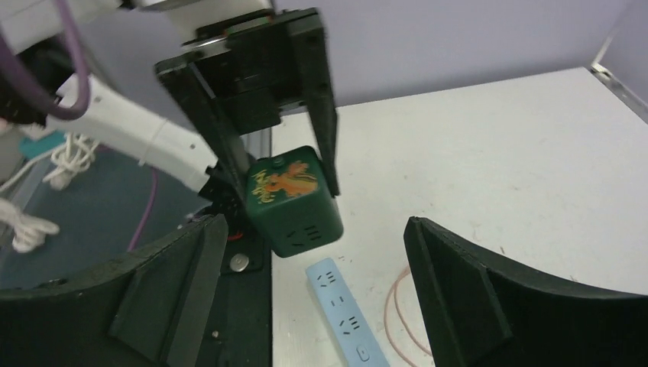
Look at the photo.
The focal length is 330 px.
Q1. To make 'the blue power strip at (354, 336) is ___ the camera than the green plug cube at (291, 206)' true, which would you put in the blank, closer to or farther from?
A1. Farther from

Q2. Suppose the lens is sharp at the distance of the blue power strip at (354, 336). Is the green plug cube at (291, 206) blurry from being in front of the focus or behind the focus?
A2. In front of the focus

